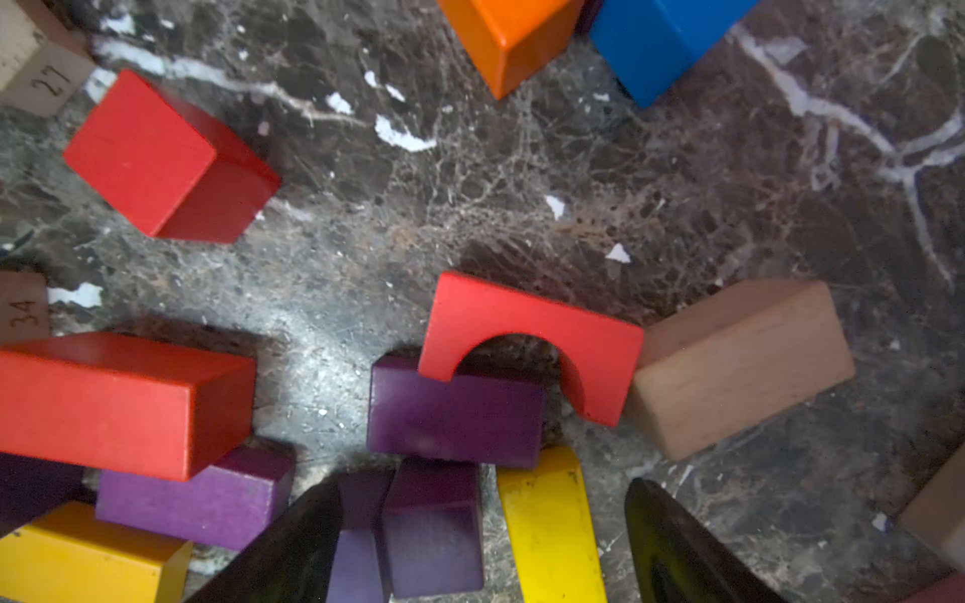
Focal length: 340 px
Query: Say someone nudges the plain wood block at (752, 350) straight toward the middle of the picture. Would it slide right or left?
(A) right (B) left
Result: (B)
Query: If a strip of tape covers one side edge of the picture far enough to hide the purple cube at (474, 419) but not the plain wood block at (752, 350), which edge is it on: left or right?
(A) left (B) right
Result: (A)
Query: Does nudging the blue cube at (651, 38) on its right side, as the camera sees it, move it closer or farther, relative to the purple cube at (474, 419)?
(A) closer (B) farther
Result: (A)
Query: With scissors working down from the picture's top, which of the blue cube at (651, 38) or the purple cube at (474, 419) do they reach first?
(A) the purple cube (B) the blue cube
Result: (B)
